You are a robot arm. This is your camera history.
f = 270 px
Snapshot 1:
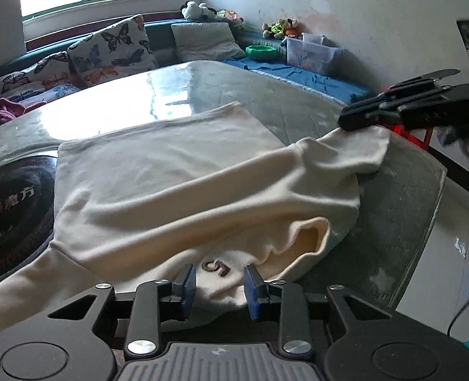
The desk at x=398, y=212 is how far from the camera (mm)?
Estimated at 280 millimeters.

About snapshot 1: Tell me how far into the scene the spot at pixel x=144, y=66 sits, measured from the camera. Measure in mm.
Approximately 1797 millimeters.

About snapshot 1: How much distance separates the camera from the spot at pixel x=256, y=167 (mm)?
266 millimeters, roughly.

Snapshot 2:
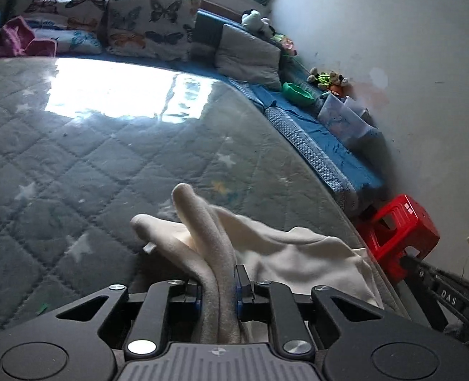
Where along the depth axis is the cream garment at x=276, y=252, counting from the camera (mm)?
Close to 219 millimeters.

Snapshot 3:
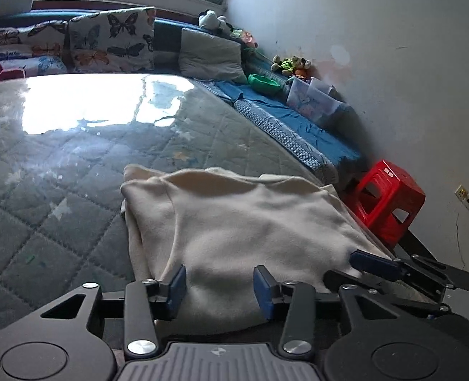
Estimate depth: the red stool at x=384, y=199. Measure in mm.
Approximately 1303 millimeters.

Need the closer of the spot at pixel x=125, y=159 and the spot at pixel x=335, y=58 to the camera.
I'd say the spot at pixel x=125, y=159.

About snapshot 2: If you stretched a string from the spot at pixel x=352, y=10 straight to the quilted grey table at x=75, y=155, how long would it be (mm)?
roughly 2604 millimeters

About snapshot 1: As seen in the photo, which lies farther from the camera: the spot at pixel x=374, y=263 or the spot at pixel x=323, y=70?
My answer is the spot at pixel x=323, y=70.

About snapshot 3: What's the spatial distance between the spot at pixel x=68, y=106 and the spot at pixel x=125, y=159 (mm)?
I get 170 millimeters.

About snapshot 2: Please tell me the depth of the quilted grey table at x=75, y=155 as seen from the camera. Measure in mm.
236 millimeters from the camera.

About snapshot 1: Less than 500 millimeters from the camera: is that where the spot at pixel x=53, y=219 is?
yes

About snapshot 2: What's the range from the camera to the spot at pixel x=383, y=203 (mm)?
It's 1846 millimeters away.

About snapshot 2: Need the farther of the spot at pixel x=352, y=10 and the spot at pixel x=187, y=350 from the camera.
The spot at pixel x=352, y=10, I'd say.

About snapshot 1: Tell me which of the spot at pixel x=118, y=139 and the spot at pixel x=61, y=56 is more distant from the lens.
The spot at pixel x=61, y=56, by depth.

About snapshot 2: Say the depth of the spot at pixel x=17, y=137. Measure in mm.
It's about 211 millimeters away.

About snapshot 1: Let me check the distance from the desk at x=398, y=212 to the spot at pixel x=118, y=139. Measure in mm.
My estimate is 379 millimeters.

